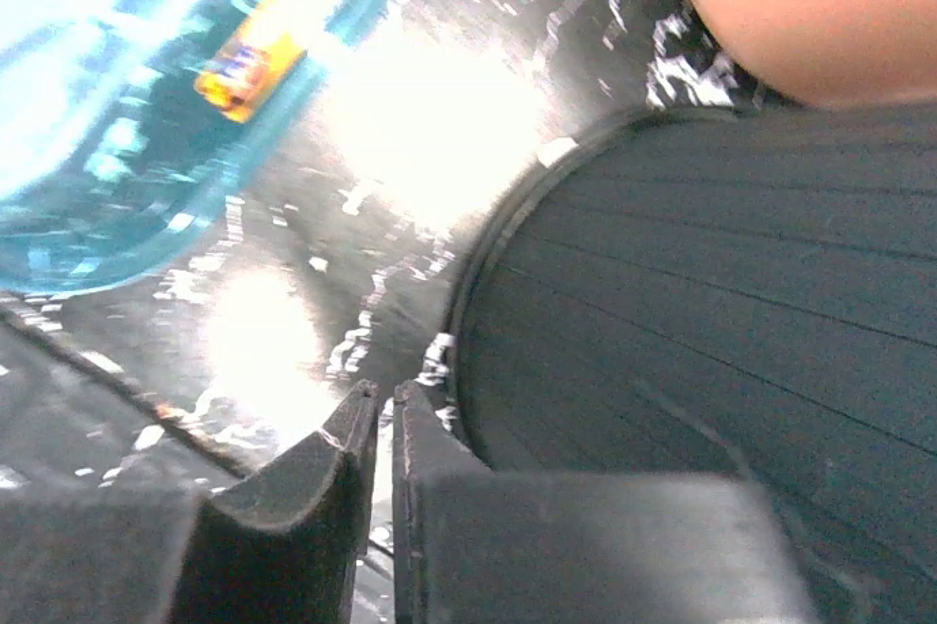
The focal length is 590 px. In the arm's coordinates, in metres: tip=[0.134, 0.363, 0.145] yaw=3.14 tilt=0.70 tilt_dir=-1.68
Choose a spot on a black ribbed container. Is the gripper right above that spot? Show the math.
Black ribbed container: at (722, 292)
Spot straight below the gripper: (368, 311)
Error right in the picture: about 0.074 m
Error up in the picture: about 0.027 m
Picture right, in the arm's axes = (cos(yaw), sin(yaw)) = (cos(3.14), sin(3.14)) = (-1.000, 0.002)
Picture up, in the arm's axes = (-sin(yaw), cos(yaw)) = (-0.002, -1.000)
Move = error right * picture right + error up * picture up = 0.074 * (-1.000, 0.002) + 0.027 * (-0.002, -1.000) = (-0.074, -0.027) m
Goal = tip + move = (0.134, 0.363) + (-0.074, -0.027) = (0.060, 0.336) m
Distance to move = sqrt((-0.074)^2 + (-0.027)^2) = 0.079 m
Lined up (within 0.02 m)? 0.079 >= 0.02, so no
